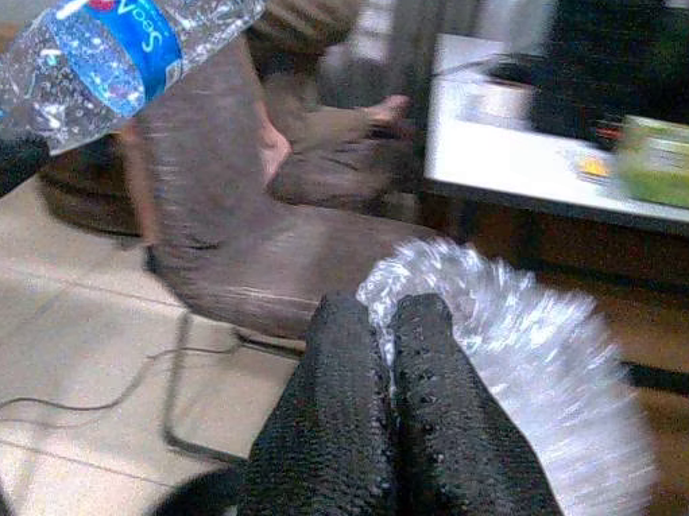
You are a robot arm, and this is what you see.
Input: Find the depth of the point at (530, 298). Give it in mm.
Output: 121 millimeters
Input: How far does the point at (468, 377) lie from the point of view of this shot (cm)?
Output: 7.1 centimeters
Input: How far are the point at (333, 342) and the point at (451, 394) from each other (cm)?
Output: 1.9 centimeters
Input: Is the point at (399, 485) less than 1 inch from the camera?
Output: no
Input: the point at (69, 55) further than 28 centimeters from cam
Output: no
